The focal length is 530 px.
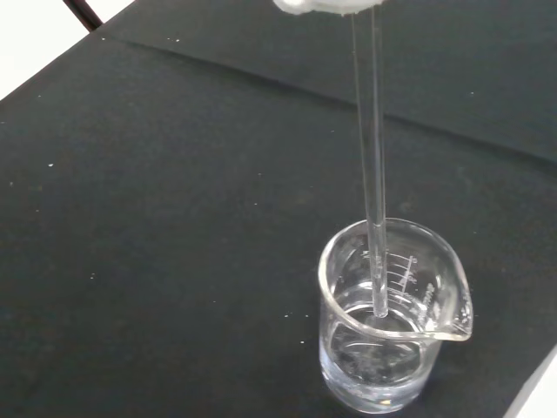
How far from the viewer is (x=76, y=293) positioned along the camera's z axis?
1.219ft

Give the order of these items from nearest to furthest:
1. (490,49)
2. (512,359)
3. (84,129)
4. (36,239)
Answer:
1. (512,359)
2. (36,239)
3. (84,129)
4. (490,49)

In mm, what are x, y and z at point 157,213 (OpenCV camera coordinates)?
(-97, 3, 415)

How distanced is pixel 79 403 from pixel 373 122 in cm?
31.7

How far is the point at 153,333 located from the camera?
1.144ft

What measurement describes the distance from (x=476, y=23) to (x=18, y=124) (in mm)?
468

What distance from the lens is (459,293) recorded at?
248mm

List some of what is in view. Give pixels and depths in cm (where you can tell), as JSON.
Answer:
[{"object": "beaker", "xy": [392, 325]}, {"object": "rod", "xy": [374, 166], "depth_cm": 43.2}]

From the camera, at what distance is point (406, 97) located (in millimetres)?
491

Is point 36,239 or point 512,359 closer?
point 512,359

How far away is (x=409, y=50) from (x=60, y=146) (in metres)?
0.346

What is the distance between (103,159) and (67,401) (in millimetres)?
209

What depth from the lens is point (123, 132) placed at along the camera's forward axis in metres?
0.479

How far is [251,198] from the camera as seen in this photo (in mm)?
420

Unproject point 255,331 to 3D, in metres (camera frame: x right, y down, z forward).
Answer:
(-0.017, 0.079, 0.345)

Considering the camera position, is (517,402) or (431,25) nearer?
(517,402)

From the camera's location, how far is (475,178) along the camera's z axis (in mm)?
423

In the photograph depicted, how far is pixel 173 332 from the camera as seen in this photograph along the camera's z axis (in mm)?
348
